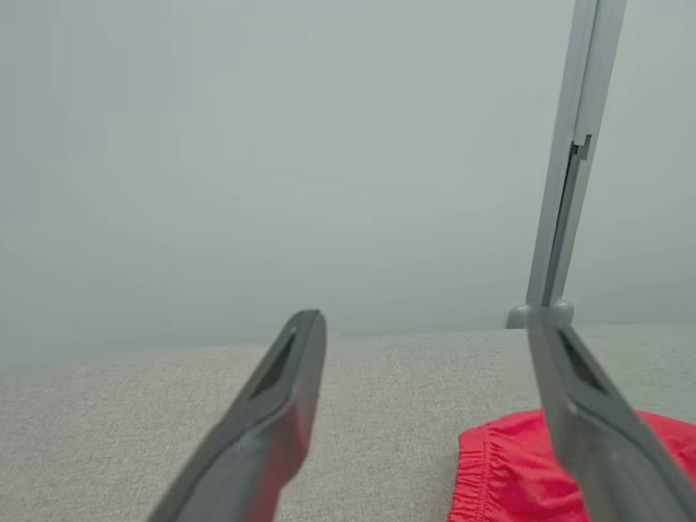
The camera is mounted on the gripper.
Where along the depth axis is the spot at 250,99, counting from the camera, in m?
0.638m.

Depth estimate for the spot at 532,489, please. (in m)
0.241m.

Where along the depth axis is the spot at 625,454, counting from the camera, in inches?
2.5in.

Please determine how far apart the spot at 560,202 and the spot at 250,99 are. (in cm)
44.1cm.

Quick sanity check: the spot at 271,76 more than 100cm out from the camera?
No.

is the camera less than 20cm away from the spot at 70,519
No.

